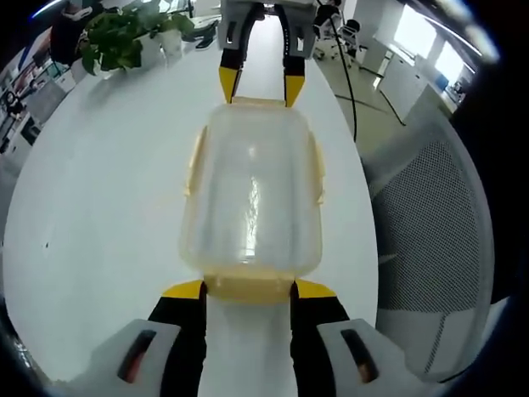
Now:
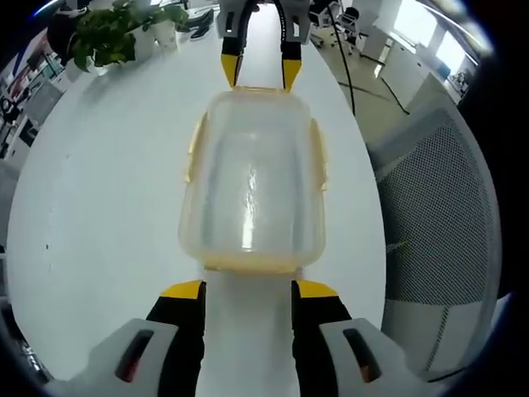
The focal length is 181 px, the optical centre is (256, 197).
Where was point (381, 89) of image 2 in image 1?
[379, 102]
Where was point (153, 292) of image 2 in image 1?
[152, 299]
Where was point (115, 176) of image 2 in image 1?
[116, 183]
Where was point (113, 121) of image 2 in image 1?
[115, 128]
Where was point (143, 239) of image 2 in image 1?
[143, 246]
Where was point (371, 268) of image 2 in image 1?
[365, 277]
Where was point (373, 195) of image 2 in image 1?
[367, 208]
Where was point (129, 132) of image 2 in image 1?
[131, 140]
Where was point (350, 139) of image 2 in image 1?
[346, 153]
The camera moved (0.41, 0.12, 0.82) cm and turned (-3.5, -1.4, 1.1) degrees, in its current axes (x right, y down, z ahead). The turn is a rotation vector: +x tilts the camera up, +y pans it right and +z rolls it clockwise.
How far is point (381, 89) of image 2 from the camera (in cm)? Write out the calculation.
In image 1: (379, 102)
Lens distortion: too large to triangulate
Depth by eye ≈ 175.9 cm
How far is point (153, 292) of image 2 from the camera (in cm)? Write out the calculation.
In image 1: (152, 299)
Lens distortion: too large to triangulate
Depth by eye ≈ 16.2 cm
